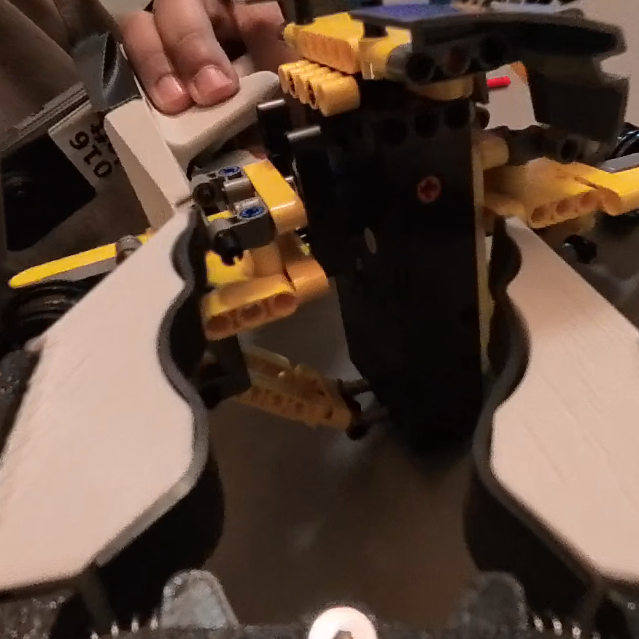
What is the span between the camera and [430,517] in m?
0.187

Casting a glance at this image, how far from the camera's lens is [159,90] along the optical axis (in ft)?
0.652

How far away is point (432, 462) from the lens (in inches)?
7.76

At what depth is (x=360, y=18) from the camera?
0.359 feet

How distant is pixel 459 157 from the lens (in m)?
0.123

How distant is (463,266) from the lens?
0.139 metres

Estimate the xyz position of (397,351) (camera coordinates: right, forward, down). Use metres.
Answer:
(0.022, 0.157, 0.007)

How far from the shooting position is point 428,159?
4.84 inches

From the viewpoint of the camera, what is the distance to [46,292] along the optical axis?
161 millimetres

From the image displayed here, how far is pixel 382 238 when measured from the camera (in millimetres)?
135

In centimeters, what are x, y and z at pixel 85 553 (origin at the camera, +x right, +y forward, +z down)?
(-2.4, 6.7, 2.4)

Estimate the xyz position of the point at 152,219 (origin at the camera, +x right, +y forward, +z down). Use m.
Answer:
(-0.049, 0.180, -0.032)

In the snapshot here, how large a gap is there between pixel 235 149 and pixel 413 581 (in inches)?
5.83
